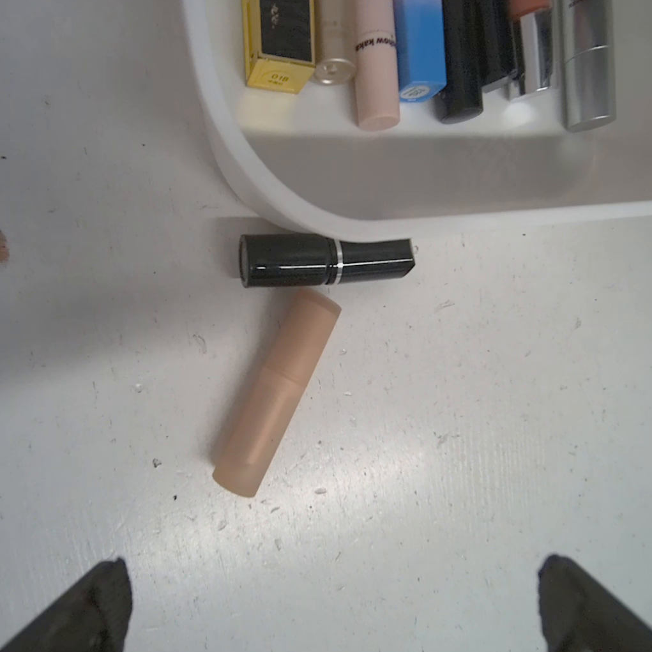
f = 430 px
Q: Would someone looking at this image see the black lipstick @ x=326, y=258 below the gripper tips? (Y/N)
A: N
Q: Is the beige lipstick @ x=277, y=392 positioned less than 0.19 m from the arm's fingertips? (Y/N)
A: Y
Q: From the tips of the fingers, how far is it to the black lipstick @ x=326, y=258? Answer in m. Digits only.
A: 0.116
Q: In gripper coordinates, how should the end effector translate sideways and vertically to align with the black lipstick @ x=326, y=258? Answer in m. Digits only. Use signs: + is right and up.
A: [0.006, 0.030]
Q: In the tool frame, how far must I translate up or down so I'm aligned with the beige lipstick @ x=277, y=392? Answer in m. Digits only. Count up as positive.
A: -0.021
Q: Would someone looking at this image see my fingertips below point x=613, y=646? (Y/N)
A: N
